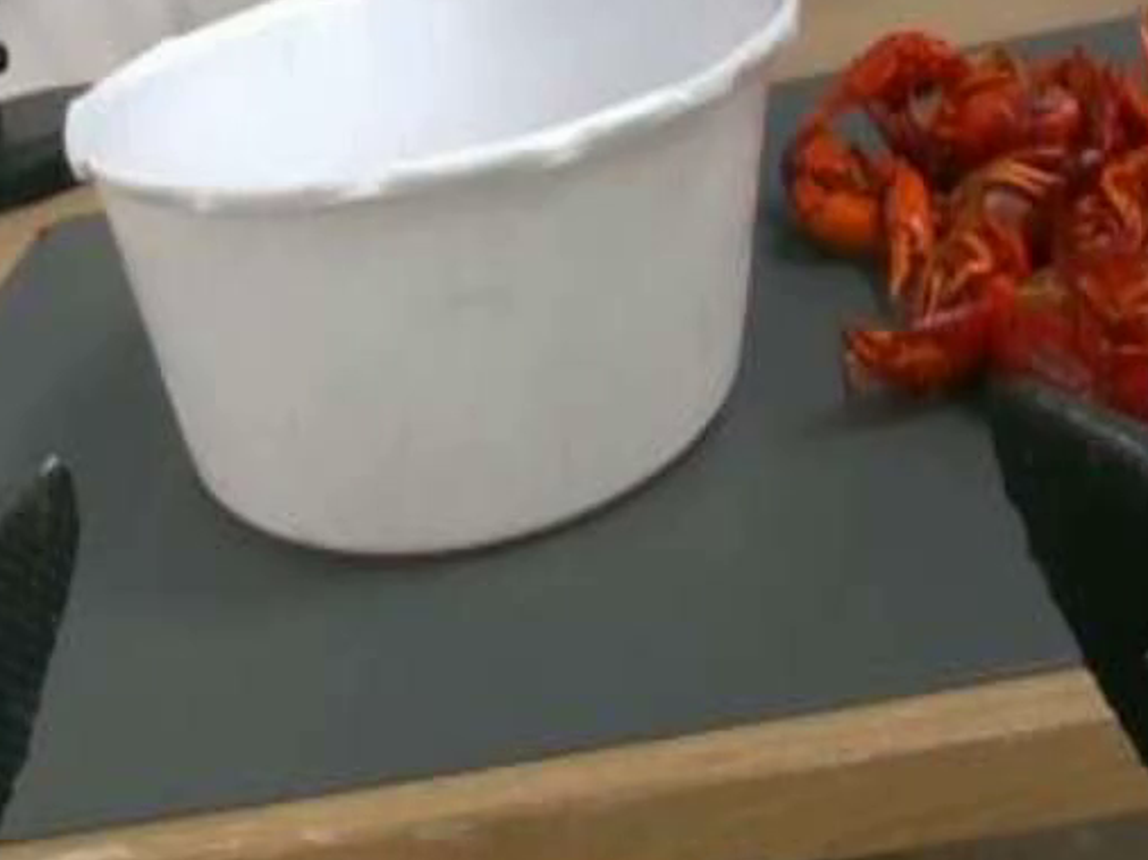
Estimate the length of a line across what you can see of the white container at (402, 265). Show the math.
True size ≈ 18.3 cm
Edge pixels: (147, 330), (757, 177)
Apparent size = sqrt((757 - 147)^2 + (330 - 177)^2) = 629 px
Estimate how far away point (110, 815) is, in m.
0.261
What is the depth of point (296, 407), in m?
0.312
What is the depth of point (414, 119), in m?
0.487
